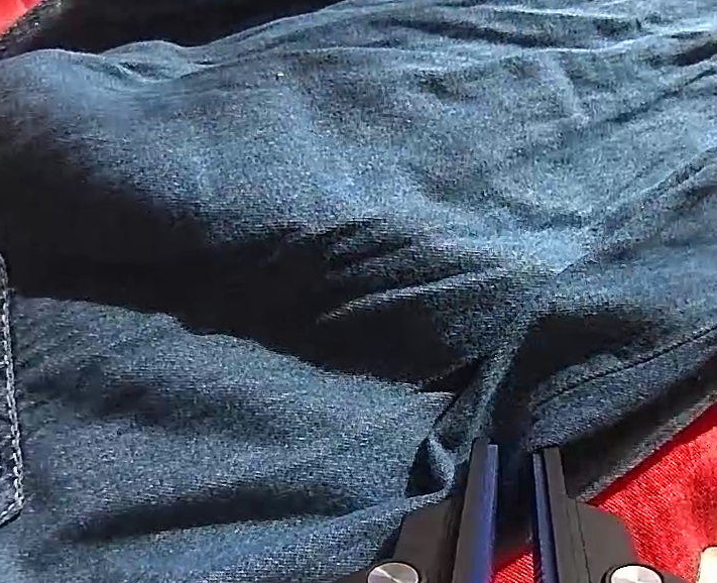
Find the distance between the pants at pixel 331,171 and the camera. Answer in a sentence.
The image puts the pants at pixel 331,171 at a depth of 13.5 centimeters.
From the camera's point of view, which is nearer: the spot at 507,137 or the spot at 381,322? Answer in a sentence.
Weighing the spot at 507,137 against the spot at 381,322 for camera distance, the nearer is the spot at 381,322.
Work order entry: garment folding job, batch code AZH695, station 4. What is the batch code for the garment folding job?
The batch code is AZH695.
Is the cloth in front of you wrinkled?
Yes, it's wrinkled.
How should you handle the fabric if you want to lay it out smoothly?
Grip it by an edge or seam and pull gently so the wrinkles flatten out.
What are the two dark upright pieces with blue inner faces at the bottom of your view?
They are the jaws of the gripper.
